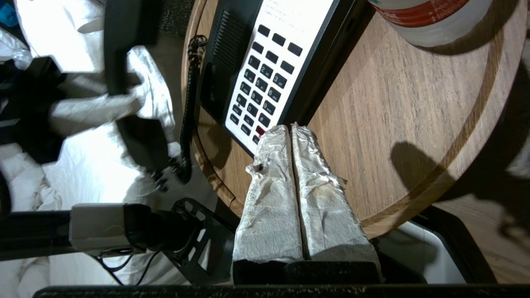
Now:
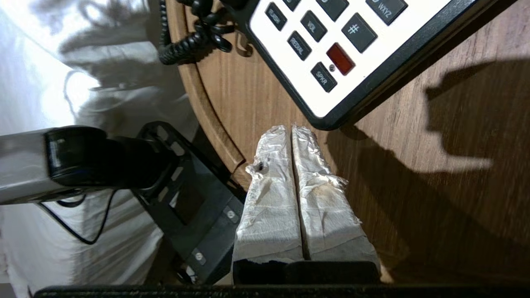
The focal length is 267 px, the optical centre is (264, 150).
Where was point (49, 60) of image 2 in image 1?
[113, 166]
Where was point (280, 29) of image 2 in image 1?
[235, 122]
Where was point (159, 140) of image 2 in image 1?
[186, 211]
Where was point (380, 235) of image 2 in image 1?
hidden
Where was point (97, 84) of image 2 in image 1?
[142, 175]
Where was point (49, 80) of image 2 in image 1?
[109, 179]
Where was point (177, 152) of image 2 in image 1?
[200, 218]
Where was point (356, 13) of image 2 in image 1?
[259, 111]
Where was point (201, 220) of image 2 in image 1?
[221, 268]
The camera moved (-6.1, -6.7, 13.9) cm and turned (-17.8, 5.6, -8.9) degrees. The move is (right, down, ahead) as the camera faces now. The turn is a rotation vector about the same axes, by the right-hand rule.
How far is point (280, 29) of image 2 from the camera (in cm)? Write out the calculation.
Match in image 1: (235, 122)
Lens distortion: small
Corrected for the turn = (235, 122) rotated by (17.8, -5.6, 8.9) degrees = (216, 24)
Shift in x = 216 - 280 = -64 px
Pixels from centre = 216 - 264 = -48 px
Depth = (focal length * move right - pixels from centre * move ahead) / shift = (267 * (-6.1) - (-48) * 13.9) / (-64) = (-1628.7 - (-667.2)) / (-64) = -961.5 / (-64) = 15.0 cm
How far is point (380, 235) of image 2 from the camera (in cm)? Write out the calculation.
Match in image 1: hidden, so can't triangulate
Estimated depth ~ 17.7 cm
